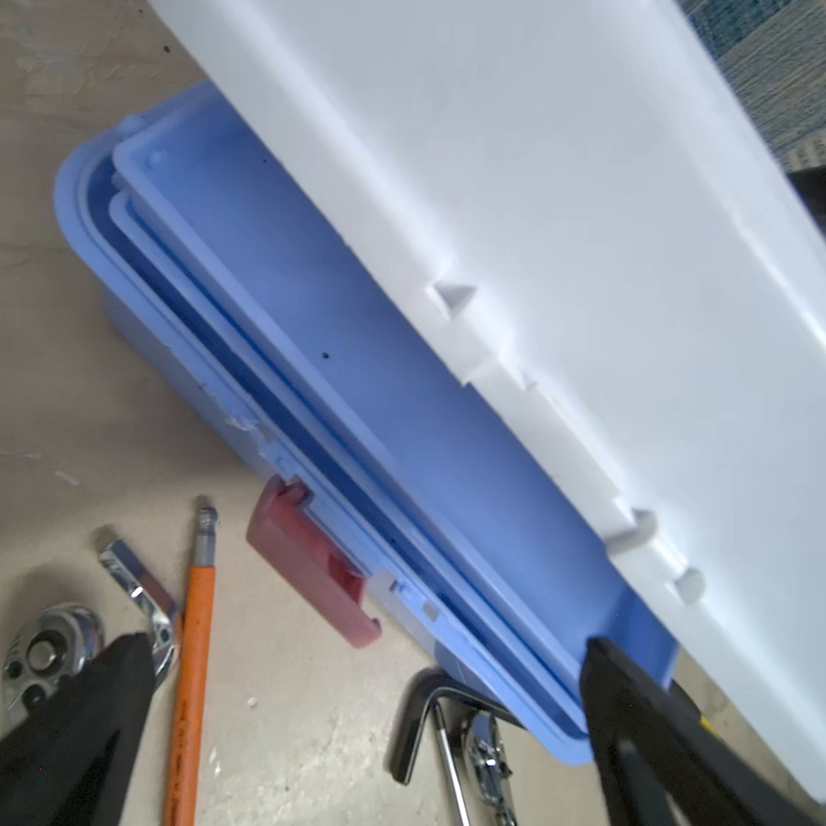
Prompt: If this photo were flipped top to bottom, which half would the ratchet at (x=49, y=659) appear in, left or right?
Response: left

Prompt: To put the hanging pink latch at (x=308, y=566) on the opposite side of the ratchet at (x=49, y=659) in the camera's view, should it be moved left or right?
Response: left

